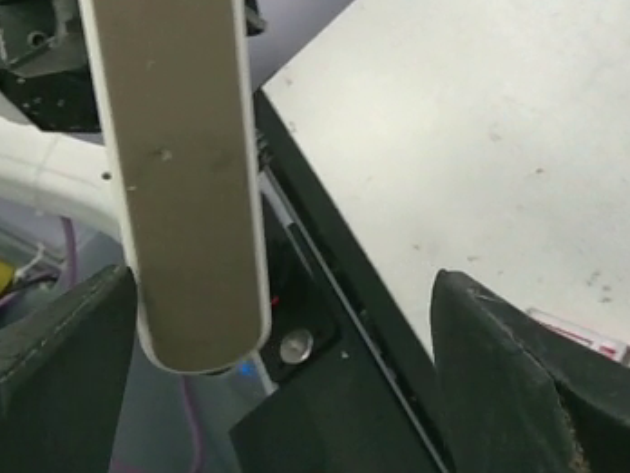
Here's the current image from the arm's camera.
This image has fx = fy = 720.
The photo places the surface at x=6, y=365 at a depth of 0.090 m.
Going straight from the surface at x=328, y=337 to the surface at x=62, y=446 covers 0.461 m.
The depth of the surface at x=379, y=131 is 0.643 m.
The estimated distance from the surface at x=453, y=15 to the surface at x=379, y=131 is 0.132 m.
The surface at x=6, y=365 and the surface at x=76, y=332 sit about 0.018 m from each other.
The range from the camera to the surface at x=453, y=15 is 0.656 m.
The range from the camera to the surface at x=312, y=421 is 0.536 m.
